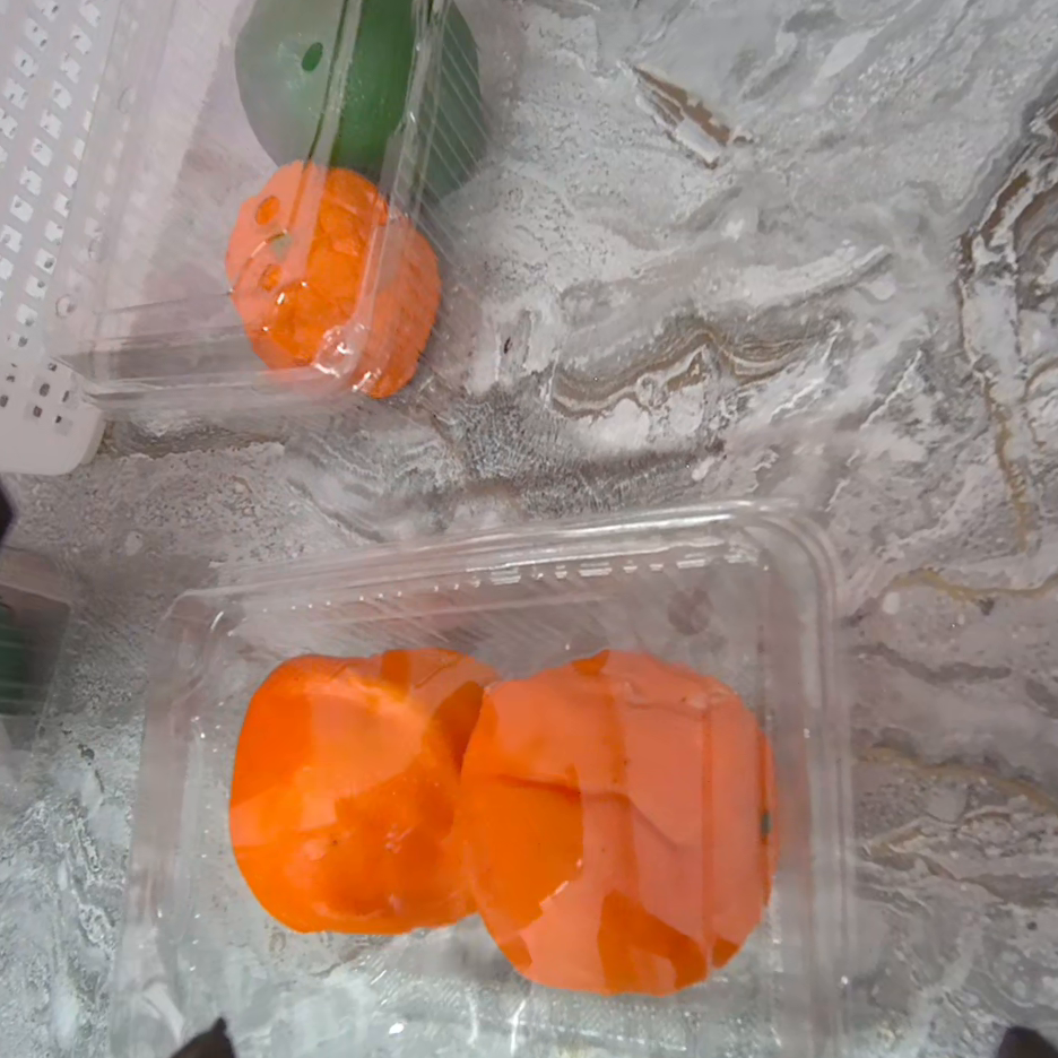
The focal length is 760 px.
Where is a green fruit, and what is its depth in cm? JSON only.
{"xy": [288, 40], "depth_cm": 23.7}
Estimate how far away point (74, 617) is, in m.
0.33
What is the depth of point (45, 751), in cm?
32.2
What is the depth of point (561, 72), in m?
0.27
